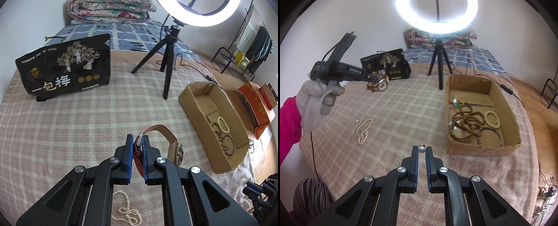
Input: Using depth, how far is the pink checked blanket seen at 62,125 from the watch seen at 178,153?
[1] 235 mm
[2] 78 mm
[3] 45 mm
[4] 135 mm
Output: 1
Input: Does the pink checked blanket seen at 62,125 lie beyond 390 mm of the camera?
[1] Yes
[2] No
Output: 2
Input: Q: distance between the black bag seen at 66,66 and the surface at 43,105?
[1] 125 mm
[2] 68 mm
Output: 1
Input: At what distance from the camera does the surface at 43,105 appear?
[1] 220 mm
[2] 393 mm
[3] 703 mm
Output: 1
